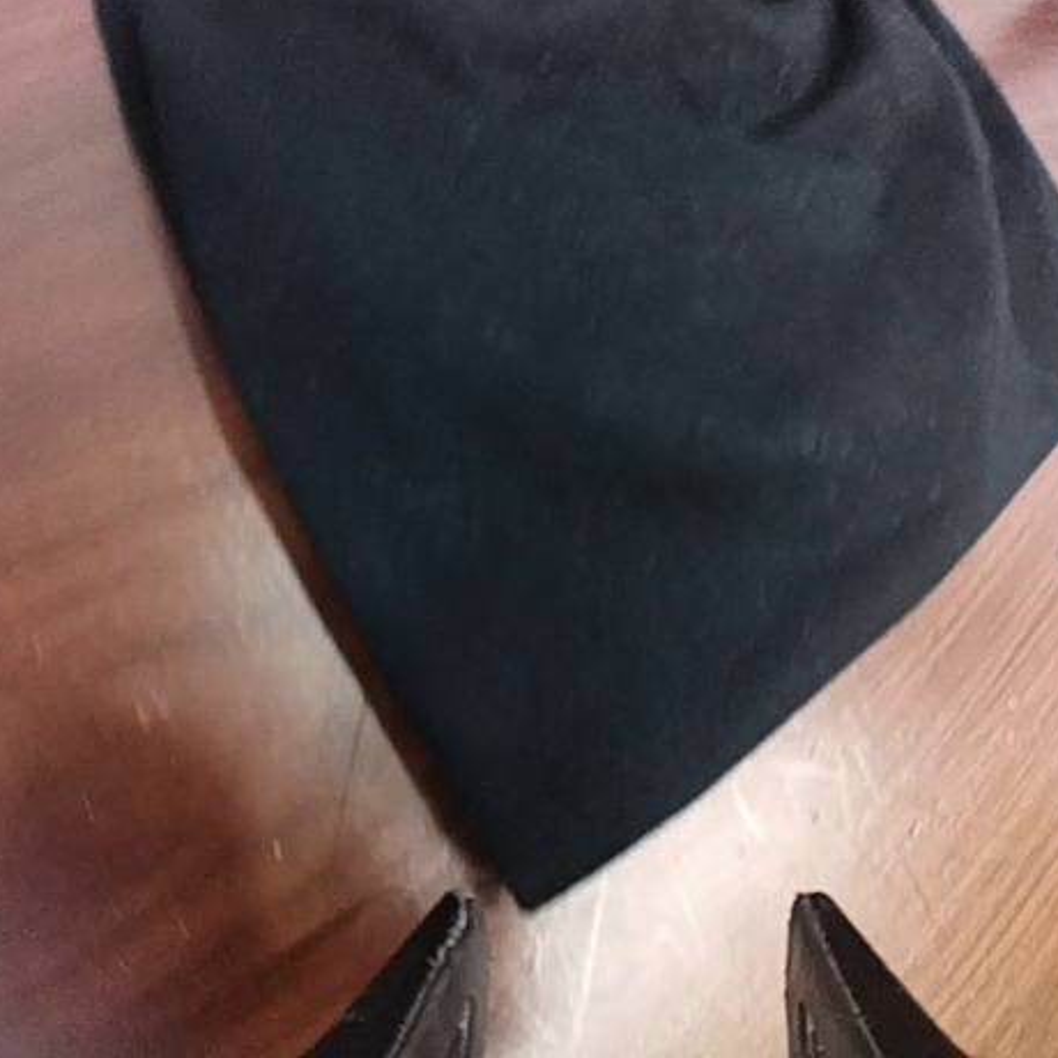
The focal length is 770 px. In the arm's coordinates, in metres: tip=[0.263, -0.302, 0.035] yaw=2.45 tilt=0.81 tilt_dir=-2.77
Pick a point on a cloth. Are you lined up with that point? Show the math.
Cloth: pixel (658, 300)
Going straight down, the gripper lands at: (556, 890)
Error right in the image ≈ 0.011 m
Error up in the image ≈ 0.104 m
Image right, in the arm's axes = (cos(yaw), sin(yaw)) = (cos(2.45), sin(2.45)) = (-0.770, 0.638)
Image up, in the arm's axes = (-sin(yaw), cos(yaw)) = (-0.638, -0.770)
Move = error right × image right + error up × image up = 0.011 × (-0.770, 0.638) + 0.104 × (-0.638, -0.770) = (-0.075, -0.073) m
Goal = tip + move = (0.263, -0.302) + (-0.075, -0.073) = (0.188, -0.375) m
Distance to move = √((-0.075)² + (-0.073)²) = 0.105 m
Lined up (within 0.02 m)? 0.105 ≥ 0.02, so no
